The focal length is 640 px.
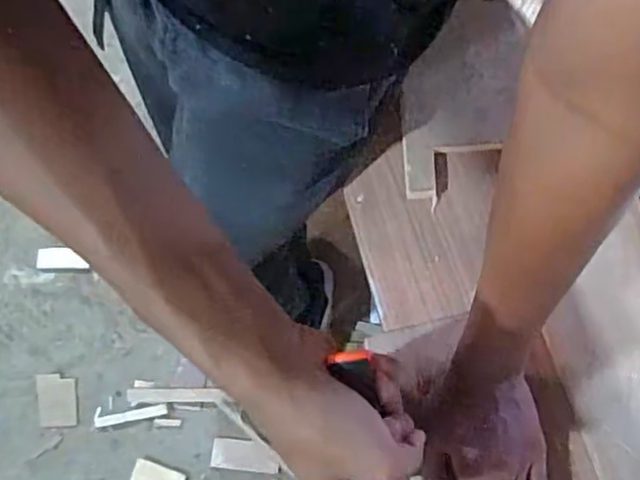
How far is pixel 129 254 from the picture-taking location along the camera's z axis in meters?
0.28

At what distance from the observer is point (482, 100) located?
0.57 meters

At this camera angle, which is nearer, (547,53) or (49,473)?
(547,53)

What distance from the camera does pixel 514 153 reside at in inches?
12.74

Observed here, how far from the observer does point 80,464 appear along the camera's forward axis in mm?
1231

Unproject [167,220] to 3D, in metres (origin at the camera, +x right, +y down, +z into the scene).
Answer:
(-0.069, -0.008, 0.297)

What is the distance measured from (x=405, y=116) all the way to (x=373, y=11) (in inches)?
6.26

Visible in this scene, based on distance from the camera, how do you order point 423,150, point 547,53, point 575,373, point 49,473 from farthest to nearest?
point 49,473
point 423,150
point 575,373
point 547,53

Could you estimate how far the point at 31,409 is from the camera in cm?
125.8

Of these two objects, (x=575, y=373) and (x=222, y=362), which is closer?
(x=222, y=362)

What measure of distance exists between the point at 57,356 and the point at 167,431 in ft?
0.91

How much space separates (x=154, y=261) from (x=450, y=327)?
1.004 ft

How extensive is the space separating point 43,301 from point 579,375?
45.26 inches

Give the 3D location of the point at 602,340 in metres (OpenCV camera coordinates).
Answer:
(0.229, 0.082, 0.497)

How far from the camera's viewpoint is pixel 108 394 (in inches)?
49.71

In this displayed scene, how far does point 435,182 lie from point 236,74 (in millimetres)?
187

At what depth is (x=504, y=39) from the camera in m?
0.59

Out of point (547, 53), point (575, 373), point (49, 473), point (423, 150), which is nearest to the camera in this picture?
point (547, 53)

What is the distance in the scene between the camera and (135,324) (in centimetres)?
130.0

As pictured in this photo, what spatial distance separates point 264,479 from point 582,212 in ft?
3.42

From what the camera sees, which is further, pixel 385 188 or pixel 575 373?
pixel 385 188

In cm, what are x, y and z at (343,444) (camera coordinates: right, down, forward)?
(1.1, 9.8, 29.5)

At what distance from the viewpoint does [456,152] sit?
1.861 ft
